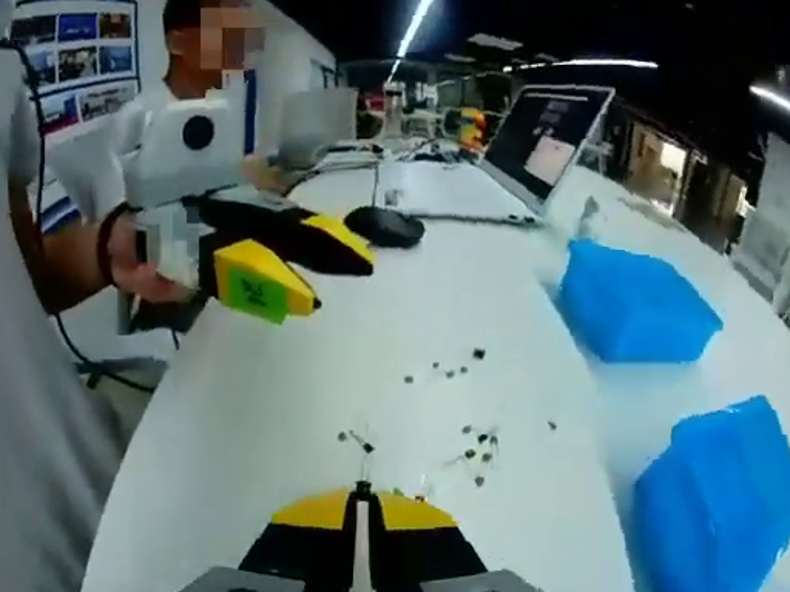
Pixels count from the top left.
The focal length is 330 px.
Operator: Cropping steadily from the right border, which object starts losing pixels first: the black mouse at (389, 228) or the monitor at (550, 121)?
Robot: The monitor.
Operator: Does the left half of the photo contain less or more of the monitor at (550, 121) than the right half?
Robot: Less.
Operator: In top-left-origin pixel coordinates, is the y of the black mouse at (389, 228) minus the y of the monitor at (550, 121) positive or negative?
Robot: Positive.
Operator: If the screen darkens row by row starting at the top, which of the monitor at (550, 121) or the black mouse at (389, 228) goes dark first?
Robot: The monitor.
